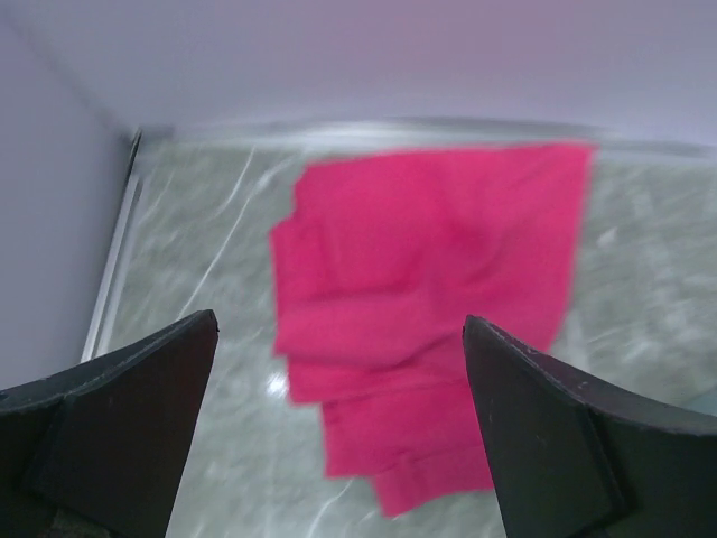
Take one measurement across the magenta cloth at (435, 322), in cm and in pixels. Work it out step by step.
True size ~ 31.6 cm
Edge pixels: (429, 152), (443, 494)
Size in pixels = sqrt((443 - 429)**2 + (494 - 152)**2) = 342 px
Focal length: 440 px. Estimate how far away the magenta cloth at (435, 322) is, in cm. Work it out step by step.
Distance from the camera = focal length * true size / size in pixels = 440 * 31.6 / 342 = 40.7 cm
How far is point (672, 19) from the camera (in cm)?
32.5
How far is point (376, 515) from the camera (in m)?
0.38
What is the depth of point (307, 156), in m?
0.50
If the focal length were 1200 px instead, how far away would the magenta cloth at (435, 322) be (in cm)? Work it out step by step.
Distance from the camera = focal length * true size / size in pixels = 1200 * 31.6 / 342 = 110.9 cm
